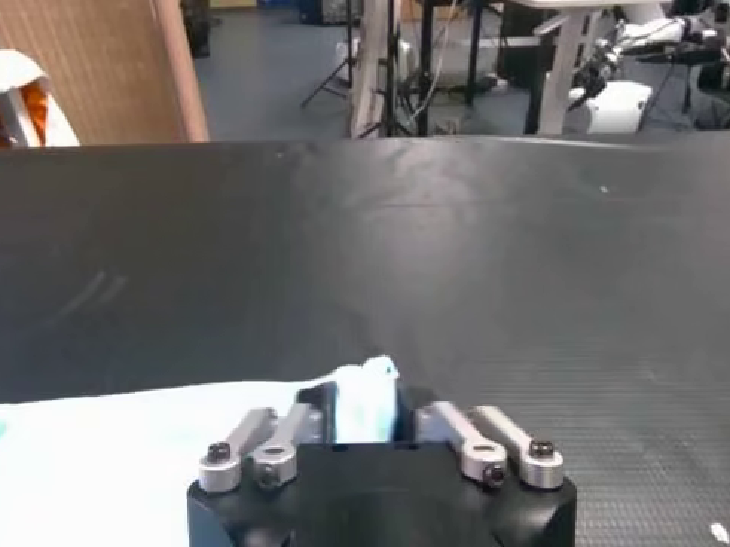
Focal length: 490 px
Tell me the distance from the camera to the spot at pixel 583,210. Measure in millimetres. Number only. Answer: 373
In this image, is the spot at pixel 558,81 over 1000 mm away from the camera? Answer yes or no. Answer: Yes.
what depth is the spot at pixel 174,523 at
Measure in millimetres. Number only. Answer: 181
